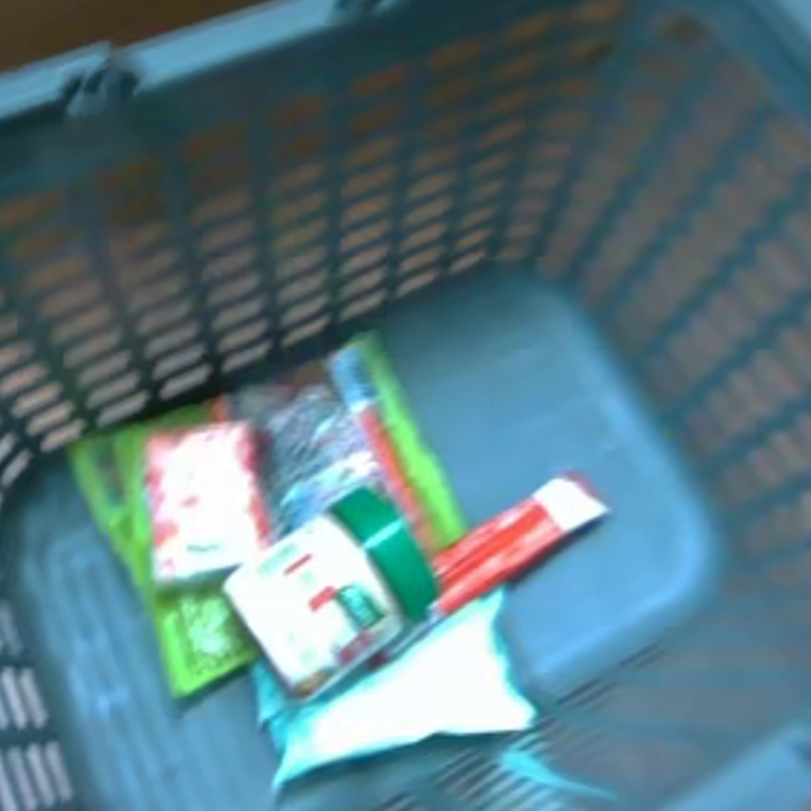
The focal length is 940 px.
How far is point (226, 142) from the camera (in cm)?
36.5
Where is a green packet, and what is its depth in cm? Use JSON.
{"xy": [203, 645], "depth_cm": 45.8}
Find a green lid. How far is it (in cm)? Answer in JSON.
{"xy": [365, 512], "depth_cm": 43.4}
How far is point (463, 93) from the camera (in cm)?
41.5
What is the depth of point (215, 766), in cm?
44.9
